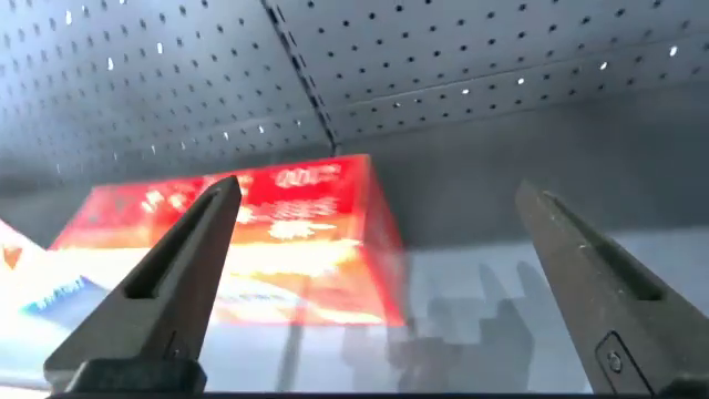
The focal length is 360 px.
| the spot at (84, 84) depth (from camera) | 43.3 centimetres. |
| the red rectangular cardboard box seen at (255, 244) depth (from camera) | 22.9 centimetres. |
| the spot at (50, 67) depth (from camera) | 42.1 centimetres. |
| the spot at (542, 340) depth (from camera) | 25.1 centimetres. |
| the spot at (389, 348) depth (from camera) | 27.9 centimetres. |
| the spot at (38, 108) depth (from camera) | 46.9 centimetres. |
